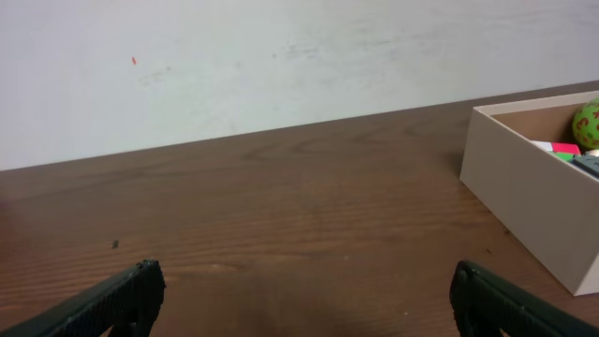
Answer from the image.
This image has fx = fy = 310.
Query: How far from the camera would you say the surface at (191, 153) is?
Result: 22 inches.
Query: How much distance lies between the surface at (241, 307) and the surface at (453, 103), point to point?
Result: 23 inches.
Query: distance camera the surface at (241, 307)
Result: 11 inches.
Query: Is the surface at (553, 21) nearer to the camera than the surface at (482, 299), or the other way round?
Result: The surface at (482, 299).
